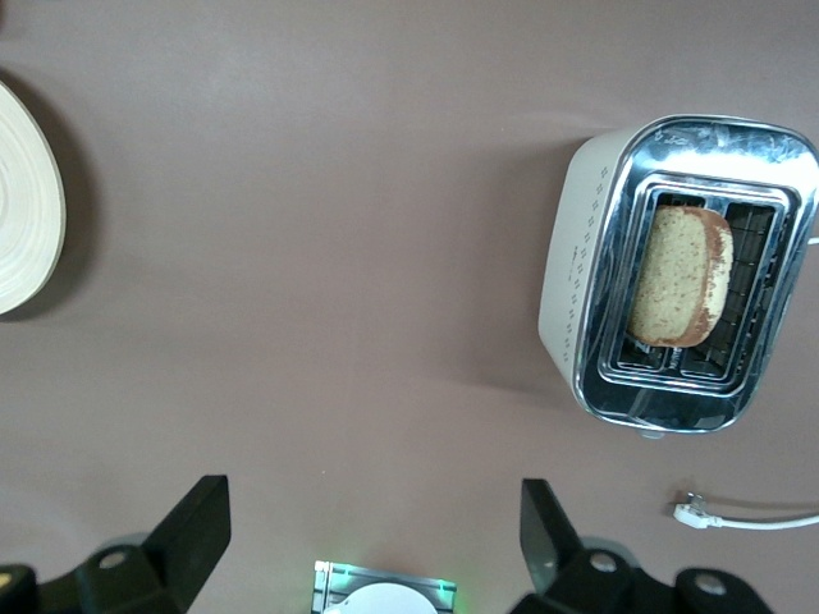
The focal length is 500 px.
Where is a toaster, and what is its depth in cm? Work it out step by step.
Pixel: (744, 169)
Opposite edges: (635, 426), (709, 115)
Span in the image = √((709 − 635)² + (426 − 115)²) = 320 px
True span ≈ 24.6 cm
Distance from the camera = focal length × true span ÷ span in the image = 500 × 24.6 ÷ 320 = 38.4 cm
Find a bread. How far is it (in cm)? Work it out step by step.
Pixel: (681, 294)
Opposite edges: (669, 345), (700, 209)
Span in the image = √((700 − 669)² + (345 − 209)²) = 139 px
True span ≈ 10.0 cm
Distance from the camera = focal length × true span ÷ span in the image = 500 × 10.0 ÷ 139 = 36.0 cm
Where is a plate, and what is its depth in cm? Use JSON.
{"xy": [32, 198], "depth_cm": 51.8}
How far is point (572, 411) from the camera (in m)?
0.602
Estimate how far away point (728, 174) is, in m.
0.357
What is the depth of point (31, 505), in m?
0.681
